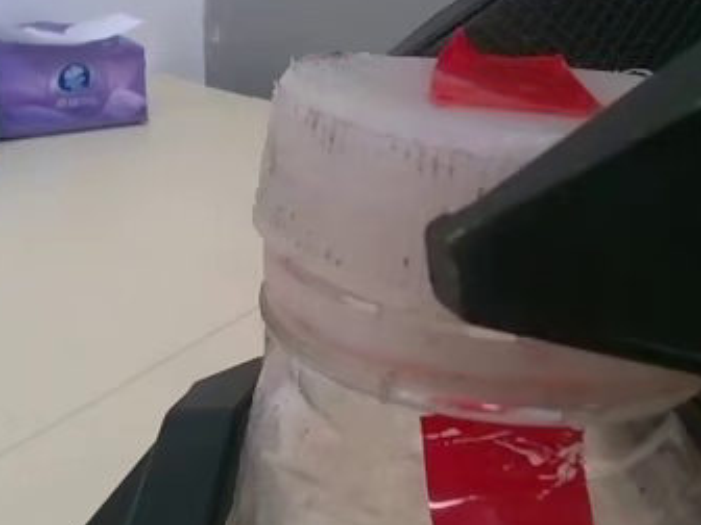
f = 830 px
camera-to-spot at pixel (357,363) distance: 0.065 m
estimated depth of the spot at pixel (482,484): 0.061 m
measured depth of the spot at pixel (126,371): 0.333 m
